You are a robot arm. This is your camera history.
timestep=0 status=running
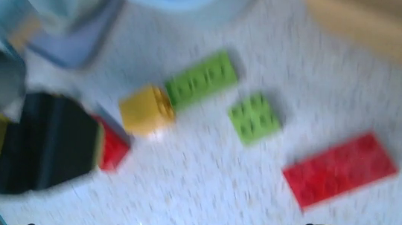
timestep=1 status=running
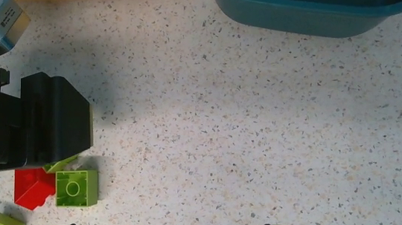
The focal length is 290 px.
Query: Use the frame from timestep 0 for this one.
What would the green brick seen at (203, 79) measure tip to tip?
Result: The actual length of the green brick seen at (203, 79) is close to 6.4cm.
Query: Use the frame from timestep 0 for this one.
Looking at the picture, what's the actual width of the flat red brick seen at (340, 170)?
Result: To grasp the flat red brick seen at (340, 170), the gripper must open about 3.1cm.
